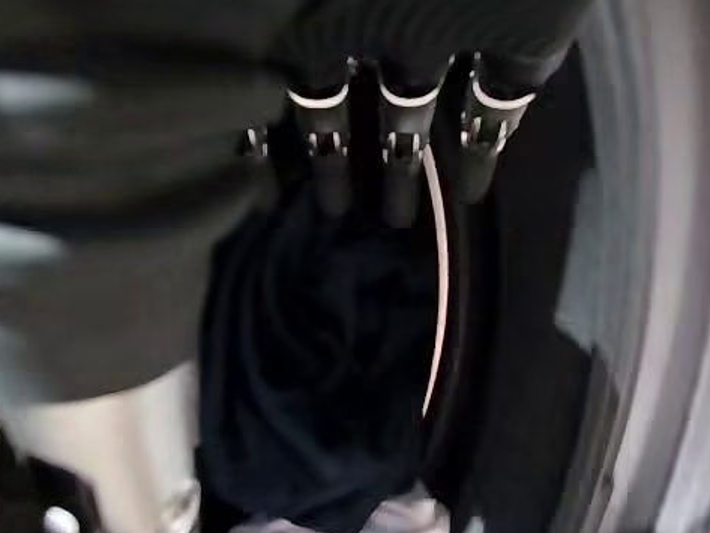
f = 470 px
At what distance from the camera does point 158,191 appear? A rough figure will do. Tell me briefly.
Roughly 65 mm from the viewpoint.
Could you tell me how far apart point 185,280 and point 69,230 really are? A rough figure will do. Tell me briefly.
Roughly 20 mm in a straight line.
Compute the norm of the vector from point 158,191 to point 2,210. A rough figure will do. Tell me briefly.
The distance is about 18 mm.
Depth estimate for point 685,215, please. A rough figure will do. Tell me briefly.
170 mm.
